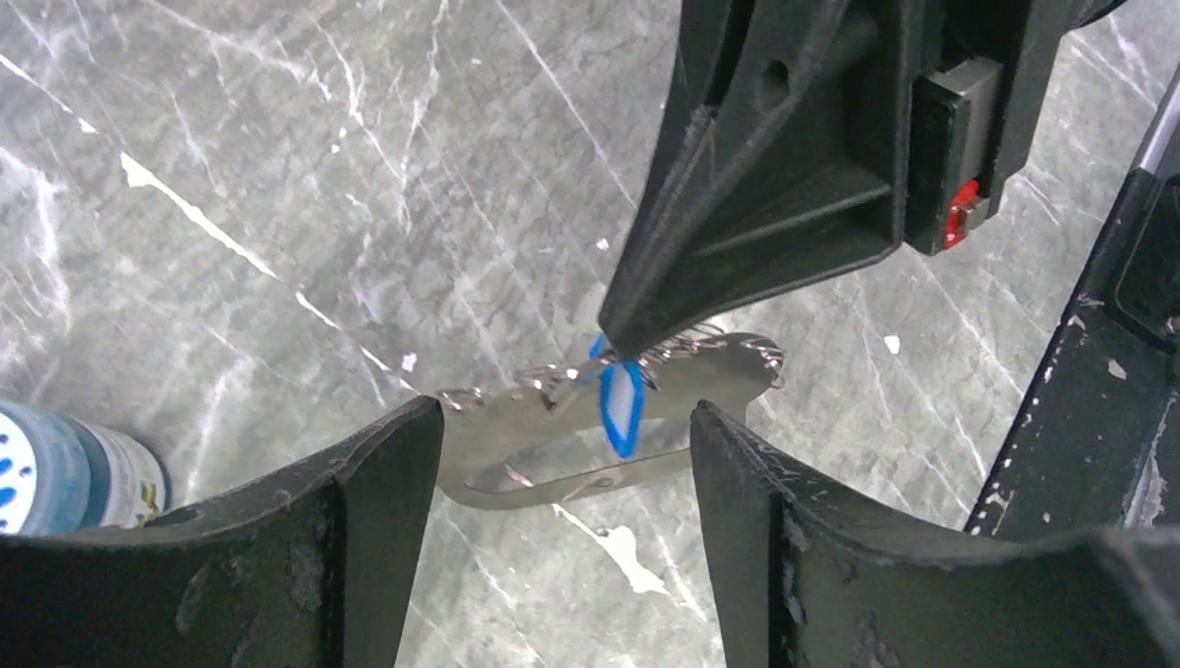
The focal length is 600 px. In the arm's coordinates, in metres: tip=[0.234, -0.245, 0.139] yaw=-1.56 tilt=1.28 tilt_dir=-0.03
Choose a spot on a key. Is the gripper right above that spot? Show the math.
Key: at (622, 397)
Where the gripper would land: (537, 484)
Offset right in the image ≈ 0.020 m
Offset up in the image ≈ 0.012 m
Image right, in the arm's axes = (cos(yaw), sin(yaw)) = (cos(-1.56), sin(-1.56)) = (0.011, -1.000)
Image up, in the arm's axes = (-sin(yaw), cos(yaw)) = (1.000, 0.011)
Move = offset right × image right + offset up × image up = 0.020 × (0.011, -1.000) + 0.012 × (1.000, 0.011) = (0.012, -0.020) m
Target = tip + move = (0.234, -0.245) + (0.012, -0.020) = (0.246, -0.265) m
Distance to move = √(0.012² + (-0.020)²) = 0.023 m
Lined up (within 0.02 m)? 0.023 ≥ 0.02, so no
